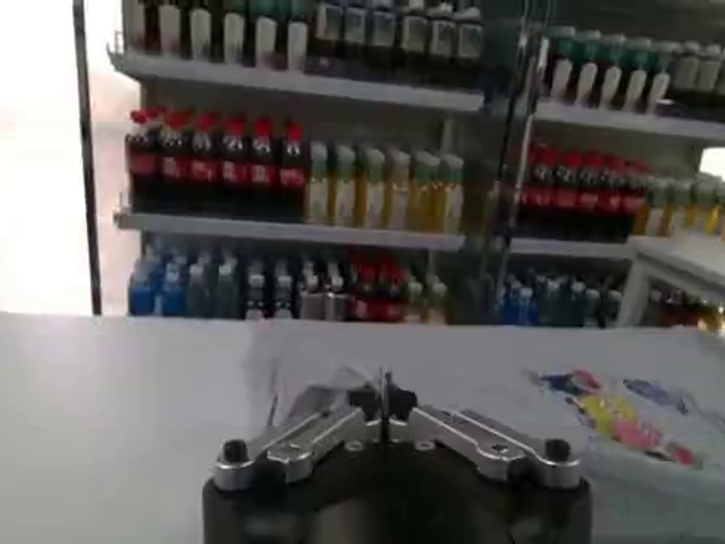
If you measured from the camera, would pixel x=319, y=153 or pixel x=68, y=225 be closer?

pixel x=319, y=153

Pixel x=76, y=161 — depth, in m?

1.71

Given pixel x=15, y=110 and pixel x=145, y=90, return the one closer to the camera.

pixel x=145, y=90

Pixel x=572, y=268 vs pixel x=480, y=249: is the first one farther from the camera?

Yes

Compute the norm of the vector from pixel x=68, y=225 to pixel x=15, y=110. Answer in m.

0.42

